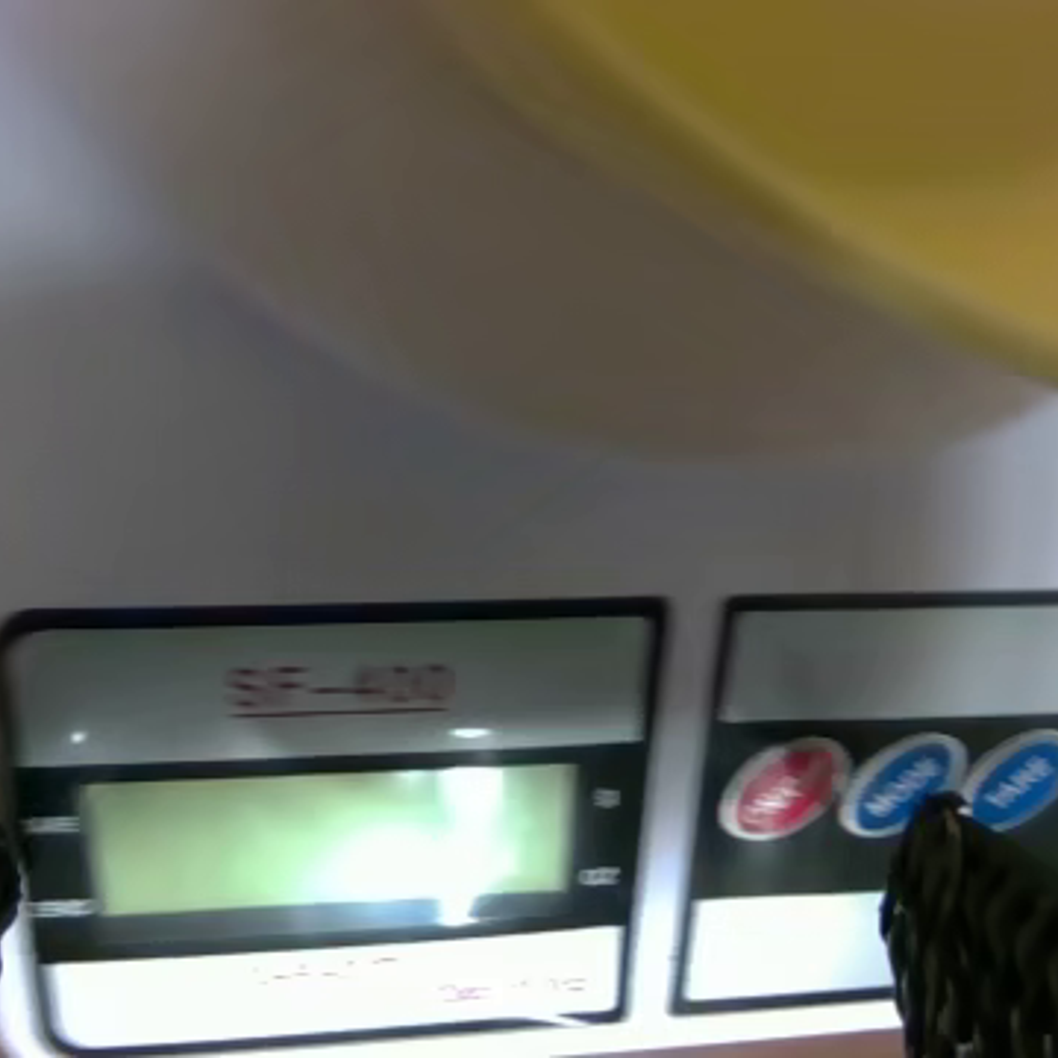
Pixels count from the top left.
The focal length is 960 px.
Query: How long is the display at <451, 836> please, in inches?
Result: around 2.0 inches
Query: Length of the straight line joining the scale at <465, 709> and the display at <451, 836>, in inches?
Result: around 0.6 inches
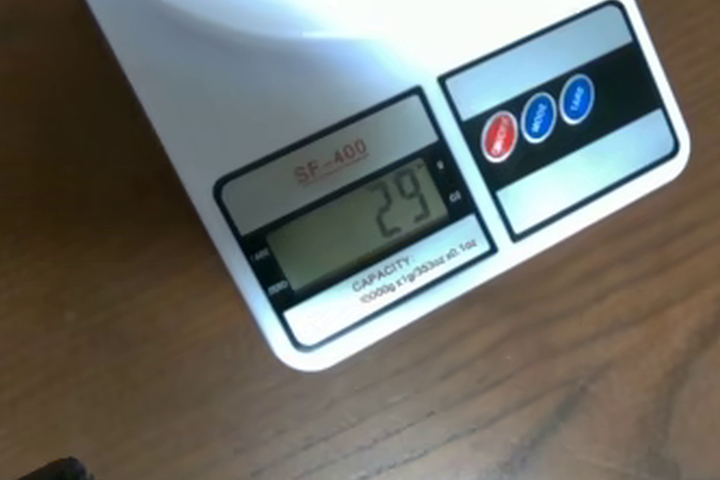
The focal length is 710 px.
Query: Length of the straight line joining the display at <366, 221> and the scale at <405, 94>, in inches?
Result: around 1.6 inches
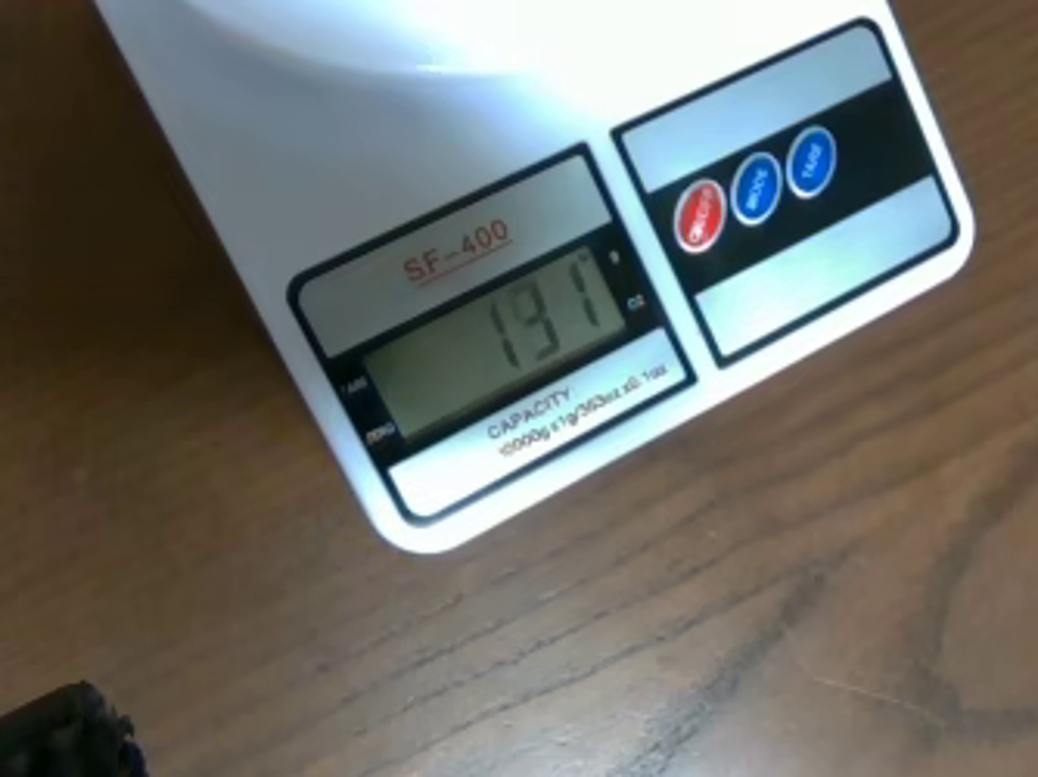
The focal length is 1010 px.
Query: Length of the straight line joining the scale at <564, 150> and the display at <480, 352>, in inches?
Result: around 1.8 inches
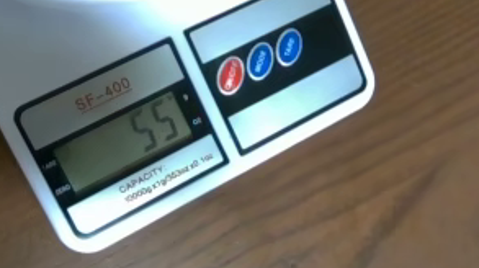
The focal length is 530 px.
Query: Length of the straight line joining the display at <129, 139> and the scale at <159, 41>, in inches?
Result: around 1.6 inches
